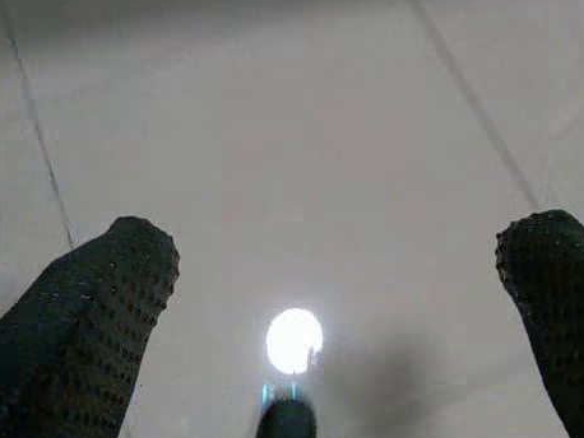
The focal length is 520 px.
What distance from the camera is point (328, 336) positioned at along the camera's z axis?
1.985ft

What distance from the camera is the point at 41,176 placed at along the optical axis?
69.3 cm

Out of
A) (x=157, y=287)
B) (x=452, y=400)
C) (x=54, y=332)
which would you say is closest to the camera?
(x=54, y=332)

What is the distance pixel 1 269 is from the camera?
0.654m

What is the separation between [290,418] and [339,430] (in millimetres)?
58

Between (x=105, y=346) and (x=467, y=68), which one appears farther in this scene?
(x=467, y=68)

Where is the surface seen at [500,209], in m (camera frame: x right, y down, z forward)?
(0.259, -0.012, 0.629)

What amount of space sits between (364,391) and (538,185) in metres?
0.335

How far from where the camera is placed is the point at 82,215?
668 millimetres

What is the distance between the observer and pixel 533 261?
0.297 feet

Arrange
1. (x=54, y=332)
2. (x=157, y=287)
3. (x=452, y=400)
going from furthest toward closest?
1. (x=452, y=400)
2. (x=157, y=287)
3. (x=54, y=332)

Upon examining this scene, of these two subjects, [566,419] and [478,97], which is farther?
[478,97]

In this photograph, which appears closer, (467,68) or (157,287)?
(157,287)

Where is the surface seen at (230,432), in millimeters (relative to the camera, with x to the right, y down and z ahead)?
(-69, 240, 588)

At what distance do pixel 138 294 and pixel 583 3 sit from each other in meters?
0.880

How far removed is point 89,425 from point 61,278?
0.021m

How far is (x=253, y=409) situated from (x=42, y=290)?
557 mm

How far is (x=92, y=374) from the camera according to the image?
7.3 centimetres

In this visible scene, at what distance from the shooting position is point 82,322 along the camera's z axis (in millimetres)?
69

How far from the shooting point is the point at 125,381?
8.6 centimetres

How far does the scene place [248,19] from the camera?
0.767 metres

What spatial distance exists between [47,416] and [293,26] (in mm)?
767

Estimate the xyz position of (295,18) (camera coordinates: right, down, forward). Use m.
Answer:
(0.005, -0.305, 0.763)
